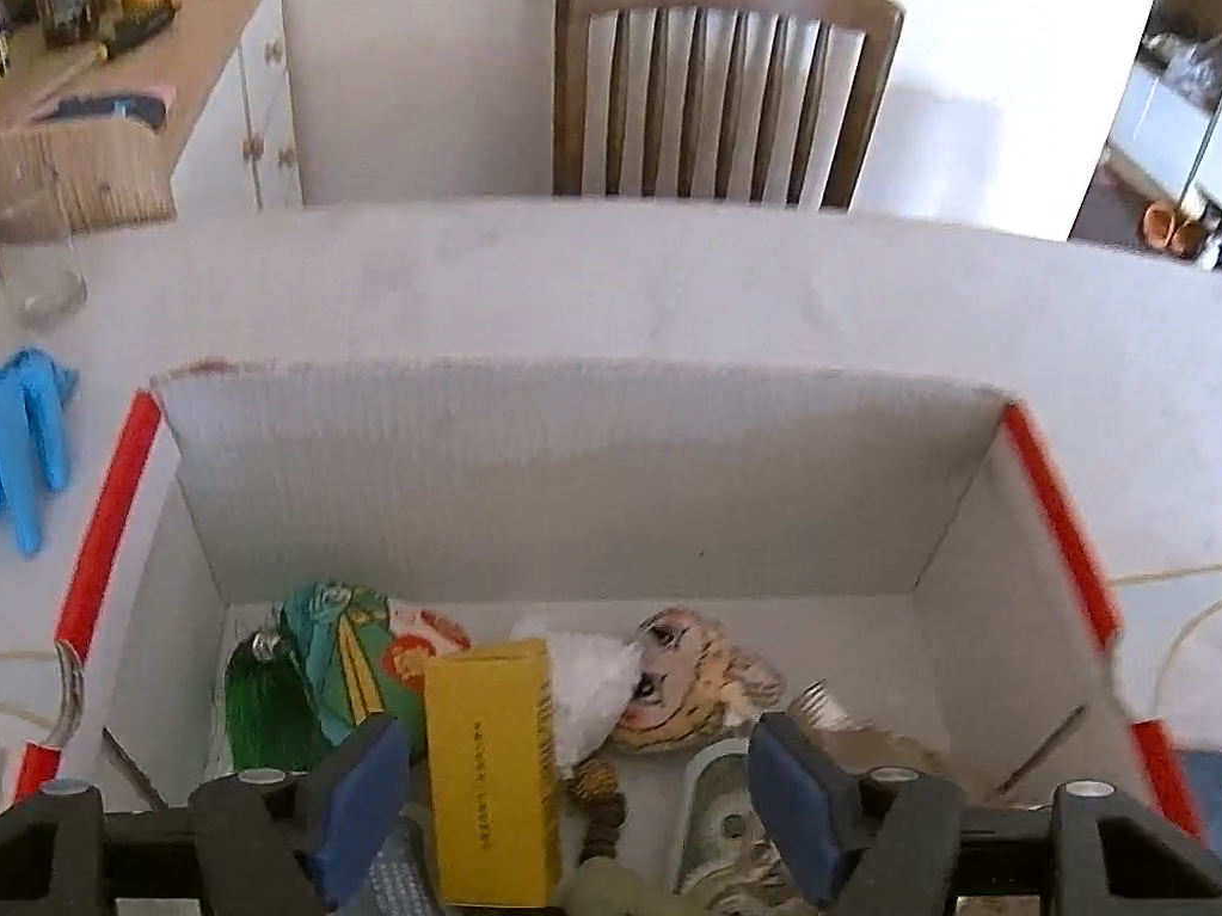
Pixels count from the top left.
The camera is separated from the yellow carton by 234 mm.
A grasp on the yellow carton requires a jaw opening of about 33 mm.
